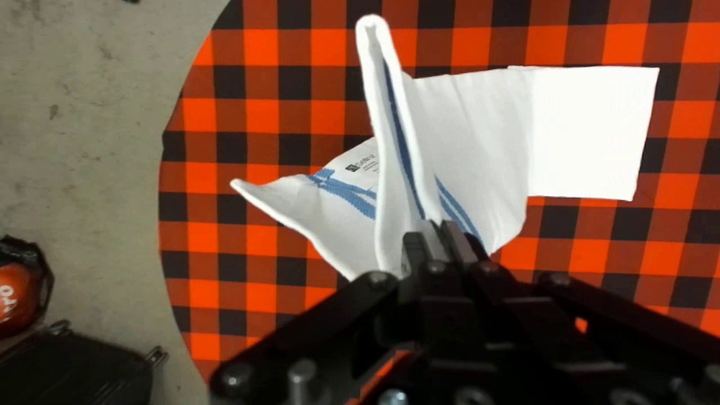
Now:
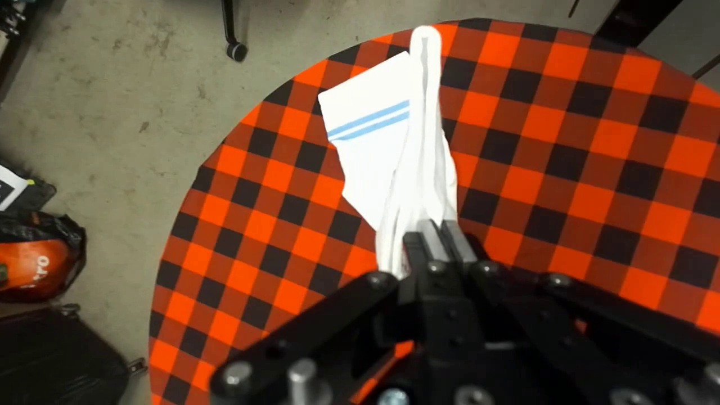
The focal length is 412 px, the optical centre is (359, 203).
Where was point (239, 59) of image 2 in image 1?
[135, 0]
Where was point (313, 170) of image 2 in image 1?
[302, 99]
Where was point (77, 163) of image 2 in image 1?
out of view
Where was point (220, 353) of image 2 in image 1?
[265, 324]
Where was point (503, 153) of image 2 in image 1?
[517, 14]
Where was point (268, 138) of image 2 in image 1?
[235, 75]
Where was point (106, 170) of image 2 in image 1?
[30, 174]
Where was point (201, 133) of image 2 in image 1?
[123, 99]
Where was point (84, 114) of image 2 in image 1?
out of view
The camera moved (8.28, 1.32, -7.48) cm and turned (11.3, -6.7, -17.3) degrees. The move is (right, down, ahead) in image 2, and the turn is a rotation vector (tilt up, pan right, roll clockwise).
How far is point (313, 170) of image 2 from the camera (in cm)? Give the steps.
Match in image 1: (302, 99)
Lens distortion: small
Corrected for the turn = (302, 99) rotated by (-11.3, 6.7, 17.3) degrees = (371, 177)
Disparity in x = 371 − 313 = 58 px
Pixels from centre = 371 − 359 = 12 px
Depth = (focal length × move right − pixels from centre × move ahead) ÷ disparity = (412 × 8.28 − 12 × (-7.48)) ÷ 58 = (3411.36 − (-89.76)) ÷ 58 = 3501.12 ÷ 58 = 60.4 cm
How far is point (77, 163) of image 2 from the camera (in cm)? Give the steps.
Match in image 1: out of view, so can't triangulate
Depth by eye ≈ 163.5 cm
